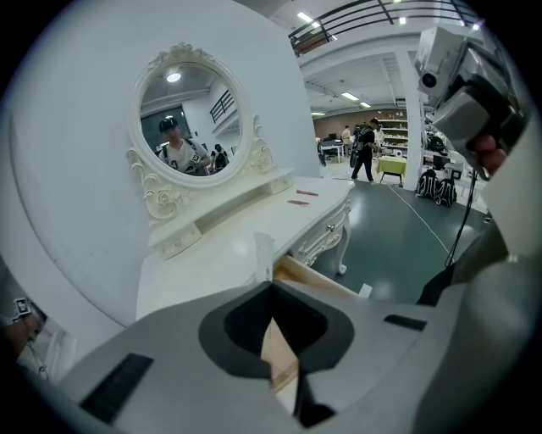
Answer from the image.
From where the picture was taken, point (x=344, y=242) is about 75.4cm away.
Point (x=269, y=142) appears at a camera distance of 68.3cm.
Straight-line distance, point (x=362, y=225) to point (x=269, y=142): 140.3cm.
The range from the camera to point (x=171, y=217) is 45.8cm.
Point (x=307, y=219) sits 39.8cm from the camera.
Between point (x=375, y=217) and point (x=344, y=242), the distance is 111.9cm.
